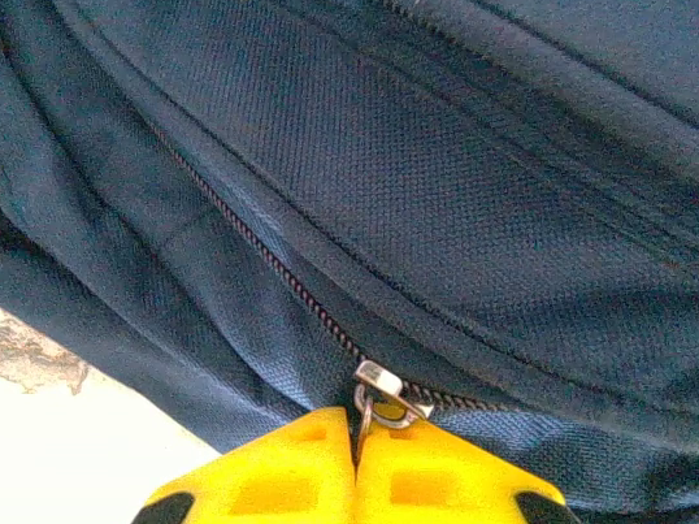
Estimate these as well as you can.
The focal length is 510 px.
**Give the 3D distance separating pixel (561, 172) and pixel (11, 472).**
0.190 meters

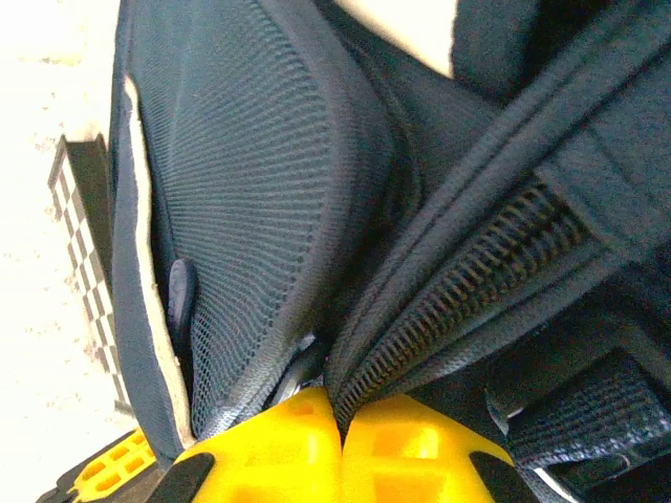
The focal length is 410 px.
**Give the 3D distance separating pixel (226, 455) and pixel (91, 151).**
0.540 meters

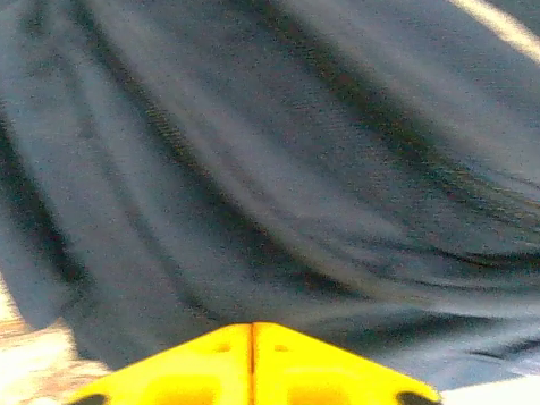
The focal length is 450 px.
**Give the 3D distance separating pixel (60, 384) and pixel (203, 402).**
0.153 meters

